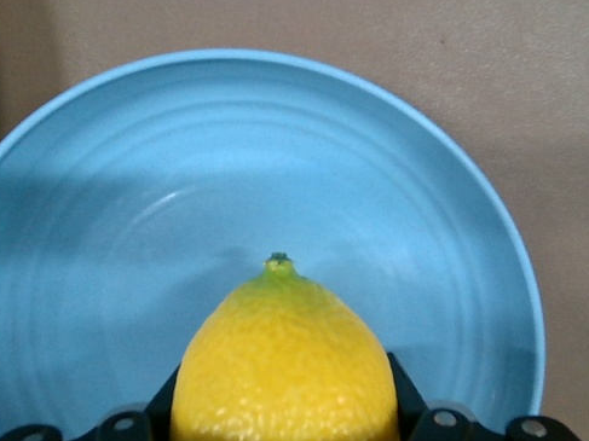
<question>I want to know how far pixel 289,401 is from the camera. Measure in cm.</question>
<answer>10.7</answer>
<question>does the camera sit more than 26 centimetres from pixel 254,195
Write 1 for yes and 0 for no.</question>
<answer>0</answer>
<question>So how far away from us is pixel 157,151 in this picture? Measure in cm.</question>
<answer>15.6</answer>
<question>what is distance of pixel 190,92 to the camera
Measure in cm.</question>
<answer>14.7</answer>
<question>Is pixel 73,0 more than 20 centimetres from where the picture was taken? Write 1 for yes and 0 for no.</question>
<answer>0</answer>
<question>How far is pixel 492,5 from where the picture was taken? Measure in cm.</question>
<answer>15.3</answer>
<question>Tell me the distance from the viewpoint to pixel 423,361. Measure in cm.</question>
<answer>16.2</answer>
